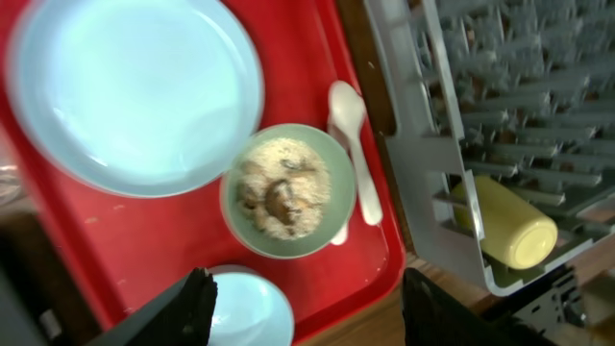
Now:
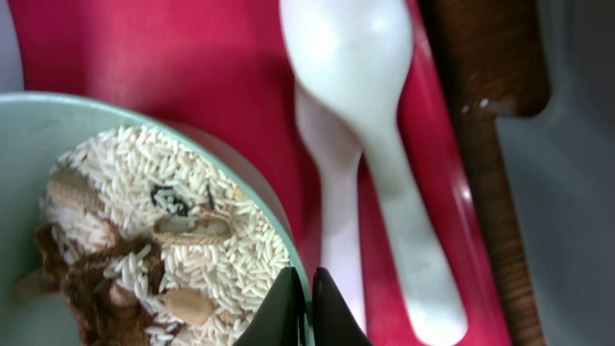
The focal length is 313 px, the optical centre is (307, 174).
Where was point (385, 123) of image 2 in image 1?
[355, 135]
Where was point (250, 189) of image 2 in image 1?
[319, 156]
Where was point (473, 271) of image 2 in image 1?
[383, 188]
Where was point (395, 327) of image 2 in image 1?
[357, 219]
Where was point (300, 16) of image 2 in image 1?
[336, 103]
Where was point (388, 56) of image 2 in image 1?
[357, 115]
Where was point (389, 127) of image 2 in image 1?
[356, 136]
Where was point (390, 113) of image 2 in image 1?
[357, 132]
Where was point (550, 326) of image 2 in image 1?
[409, 216]
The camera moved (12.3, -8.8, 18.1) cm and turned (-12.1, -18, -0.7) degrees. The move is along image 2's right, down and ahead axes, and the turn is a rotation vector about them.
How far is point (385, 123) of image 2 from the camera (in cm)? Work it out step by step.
Same point in image 1: (355, 135)
Lens distortion: small
Without the rotation = (355, 135) rotated by (12.1, 18, 0.7) degrees = (472, 57)
Shift in x = 472 - 385 = 87 px
Pixels from centre = 472 - 307 = 165 px
Depth = (focal length × move right - pixels from centre × move ahead) / shift = (313 × 12.3 - 165 × 18.1) / 87 = (3849.9 - 2986.5) / 87 = 863.4 / 87 = 9.9 cm
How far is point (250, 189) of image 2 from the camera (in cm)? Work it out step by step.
Same point in image 1: (319, 156)
Lens distortion: small
Without the rotation = (319, 156) rotated by (12.1, 18, 0.7) degrees = (426, 85)
Shift in x = 426 - 250 = 176 px
Pixels from centre = 426 - 307 = 119 px
Depth = (focal length × move right - pixels from centre × move ahead) / shift = (313 × 12.3 - 119 × 18.1) / 176 = (3849.9 - 2153.9) / 176 = 1696 / 176 = 9.6 cm
